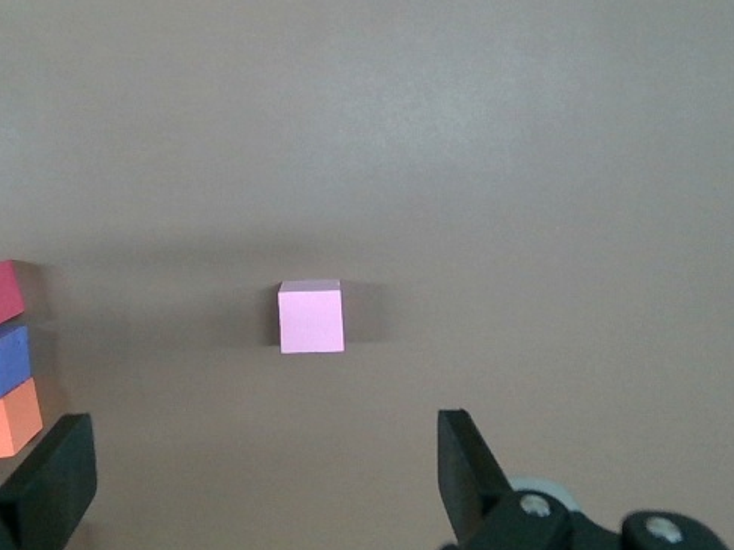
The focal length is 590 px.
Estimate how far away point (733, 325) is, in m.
0.595
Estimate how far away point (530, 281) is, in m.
0.603
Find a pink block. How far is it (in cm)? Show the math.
Pixel: (310, 304)
Edge pixels: (280, 318), (342, 315)
Apparent size = √((342 − 280)² + (318 − 315)²) = 62 px
Real size ≈ 5.9 cm
Depth = focal length × real size / apparent size = 590 × 5.9 / 62 = 56.1 cm
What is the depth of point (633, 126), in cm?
58.5
